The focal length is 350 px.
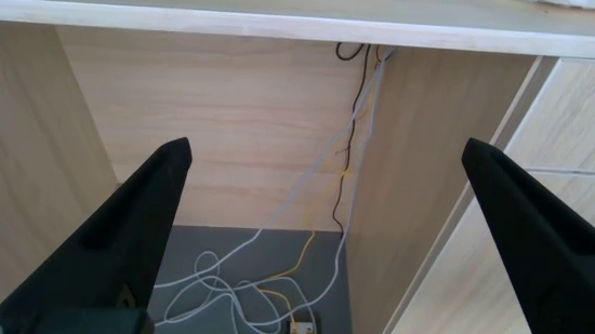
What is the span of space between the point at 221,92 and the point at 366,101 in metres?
0.363

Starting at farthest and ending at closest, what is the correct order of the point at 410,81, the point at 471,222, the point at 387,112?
the point at 387,112
the point at 410,81
the point at 471,222

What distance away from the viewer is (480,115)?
412 millimetres

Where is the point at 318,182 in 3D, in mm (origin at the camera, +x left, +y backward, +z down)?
(-73, -1124, 47)

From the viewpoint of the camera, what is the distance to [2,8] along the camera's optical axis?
0.276 m

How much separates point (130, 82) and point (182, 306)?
0.682 metres

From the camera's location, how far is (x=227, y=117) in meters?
0.964

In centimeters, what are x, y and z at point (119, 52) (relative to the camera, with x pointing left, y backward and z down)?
(40.5, -83.9, -26.4)

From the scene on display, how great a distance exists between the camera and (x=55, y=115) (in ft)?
2.722

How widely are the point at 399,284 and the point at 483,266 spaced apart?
0.191 meters

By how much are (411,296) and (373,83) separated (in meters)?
0.489

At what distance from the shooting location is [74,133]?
90.2 centimetres

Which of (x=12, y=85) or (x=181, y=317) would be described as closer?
(x=12, y=85)

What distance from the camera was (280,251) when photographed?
1.248m

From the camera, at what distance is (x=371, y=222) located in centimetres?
90.2

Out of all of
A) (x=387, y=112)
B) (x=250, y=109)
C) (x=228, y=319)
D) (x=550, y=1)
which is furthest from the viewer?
(x=228, y=319)

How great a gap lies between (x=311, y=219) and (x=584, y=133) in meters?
0.978

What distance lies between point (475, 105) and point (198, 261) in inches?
41.09

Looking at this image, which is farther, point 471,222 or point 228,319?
point 228,319

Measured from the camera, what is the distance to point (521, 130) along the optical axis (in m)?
0.340

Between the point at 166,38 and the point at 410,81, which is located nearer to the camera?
the point at 410,81

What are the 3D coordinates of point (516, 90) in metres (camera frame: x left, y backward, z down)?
(-0.215, -0.345, -0.075)

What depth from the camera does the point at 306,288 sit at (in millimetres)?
1165
